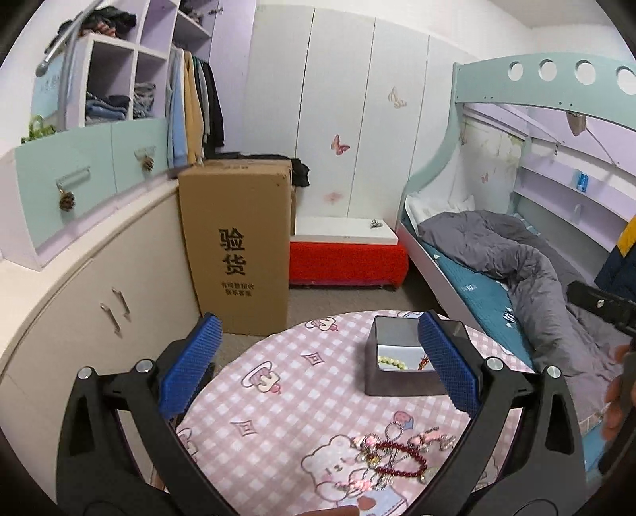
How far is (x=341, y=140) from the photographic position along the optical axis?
145.7cm

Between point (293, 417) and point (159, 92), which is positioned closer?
point (293, 417)

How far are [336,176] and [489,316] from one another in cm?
122.2

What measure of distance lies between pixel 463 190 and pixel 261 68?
66.29 inches

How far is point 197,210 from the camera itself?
864 mm

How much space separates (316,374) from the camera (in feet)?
1.002

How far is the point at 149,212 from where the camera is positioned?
665 millimetres

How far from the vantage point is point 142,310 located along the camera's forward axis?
0.617 metres

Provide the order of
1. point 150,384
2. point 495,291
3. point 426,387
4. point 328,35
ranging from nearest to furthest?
point 150,384 → point 426,387 → point 495,291 → point 328,35

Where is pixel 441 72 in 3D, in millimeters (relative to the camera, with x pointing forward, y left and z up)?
(1230, -845, 1201)

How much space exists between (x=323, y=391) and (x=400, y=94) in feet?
5.422

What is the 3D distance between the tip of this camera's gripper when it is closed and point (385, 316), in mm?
224

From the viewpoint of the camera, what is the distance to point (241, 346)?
3.710 feet

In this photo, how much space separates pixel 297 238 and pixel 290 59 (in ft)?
3.669

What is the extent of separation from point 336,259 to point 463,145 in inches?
50.34

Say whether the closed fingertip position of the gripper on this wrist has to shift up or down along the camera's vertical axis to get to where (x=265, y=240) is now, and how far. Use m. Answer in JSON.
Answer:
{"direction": "up", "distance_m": 0.054}

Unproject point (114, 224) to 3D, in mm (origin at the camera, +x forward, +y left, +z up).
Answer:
(516, 585, 60)

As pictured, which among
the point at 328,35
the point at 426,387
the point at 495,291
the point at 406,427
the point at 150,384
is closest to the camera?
the point at 150,384

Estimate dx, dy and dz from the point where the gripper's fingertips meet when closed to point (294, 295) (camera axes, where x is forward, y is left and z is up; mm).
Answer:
(1389, 161, -280)

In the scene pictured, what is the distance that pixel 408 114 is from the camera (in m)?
1.388

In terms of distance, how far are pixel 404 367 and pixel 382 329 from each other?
70mm

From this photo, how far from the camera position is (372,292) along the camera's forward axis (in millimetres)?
1607

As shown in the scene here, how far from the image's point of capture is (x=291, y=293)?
1.525 m

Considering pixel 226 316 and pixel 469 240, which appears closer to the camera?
pixel 226 316

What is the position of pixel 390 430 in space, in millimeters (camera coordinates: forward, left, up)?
(229, -87, -227)

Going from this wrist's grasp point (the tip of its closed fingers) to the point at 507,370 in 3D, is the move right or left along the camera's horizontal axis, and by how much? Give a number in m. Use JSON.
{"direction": "right", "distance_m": 0.063}
